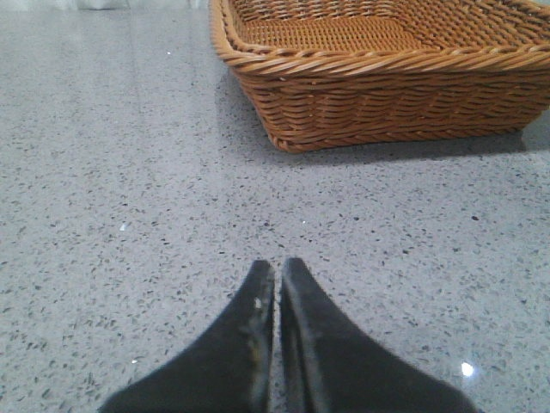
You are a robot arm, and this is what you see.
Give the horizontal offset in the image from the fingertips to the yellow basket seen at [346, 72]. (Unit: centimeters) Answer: 3.6 to the right
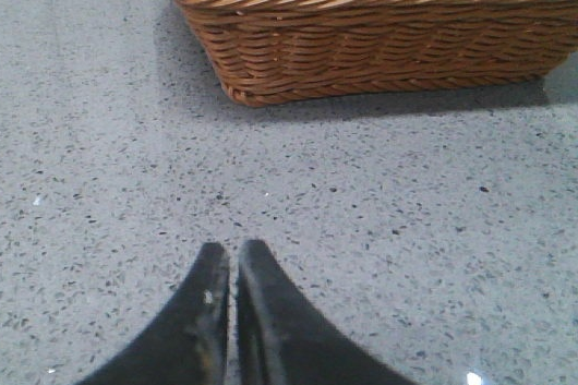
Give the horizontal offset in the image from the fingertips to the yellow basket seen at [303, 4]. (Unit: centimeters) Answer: 3.0 to the right
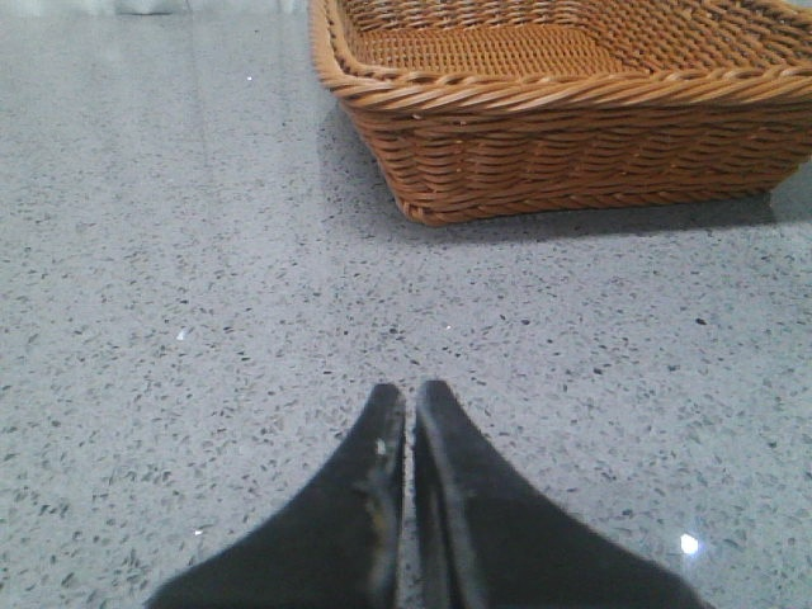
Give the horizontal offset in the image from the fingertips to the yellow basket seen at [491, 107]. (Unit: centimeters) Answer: 3.0 to the right
